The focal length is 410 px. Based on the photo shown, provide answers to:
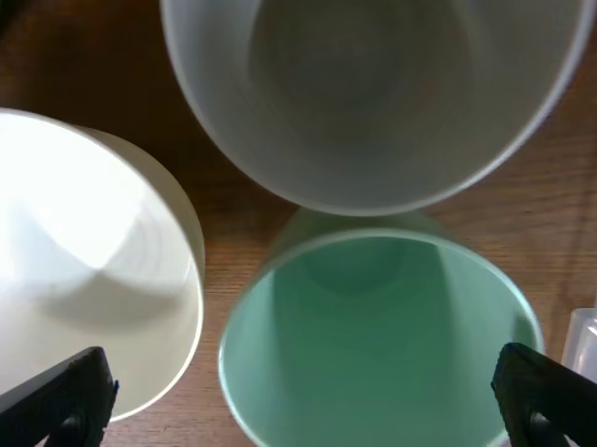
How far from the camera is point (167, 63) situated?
0.157 metres

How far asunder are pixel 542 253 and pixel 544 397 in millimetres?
115

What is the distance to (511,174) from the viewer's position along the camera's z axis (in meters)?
0.162

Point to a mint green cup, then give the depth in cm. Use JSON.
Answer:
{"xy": [376, 335], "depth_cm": 16.1}

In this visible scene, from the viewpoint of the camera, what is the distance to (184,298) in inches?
6.86

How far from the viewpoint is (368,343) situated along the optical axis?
0.522 feet

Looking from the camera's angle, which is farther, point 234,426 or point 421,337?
point 234,426

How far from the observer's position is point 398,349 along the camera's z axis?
5.93 inches

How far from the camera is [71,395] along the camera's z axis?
0.080 metres

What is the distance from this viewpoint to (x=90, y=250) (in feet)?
0.600

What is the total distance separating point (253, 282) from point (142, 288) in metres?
0.115

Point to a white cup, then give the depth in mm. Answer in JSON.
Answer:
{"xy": [46, 248], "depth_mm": 182}

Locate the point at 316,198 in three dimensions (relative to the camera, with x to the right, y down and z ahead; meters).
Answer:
(0.004, -0.005, 0.085)

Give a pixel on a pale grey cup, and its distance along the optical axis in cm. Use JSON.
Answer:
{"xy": [376, 86], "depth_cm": 15.3}

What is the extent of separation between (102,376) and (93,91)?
4.63 inches

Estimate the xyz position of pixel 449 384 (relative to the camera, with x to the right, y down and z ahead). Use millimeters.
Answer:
(47, 50, 124)

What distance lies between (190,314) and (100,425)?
0.223 feet

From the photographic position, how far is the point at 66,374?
0.261 feet

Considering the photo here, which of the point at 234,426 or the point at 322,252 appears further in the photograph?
the point at 234,426

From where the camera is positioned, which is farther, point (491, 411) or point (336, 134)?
point (336, 134)
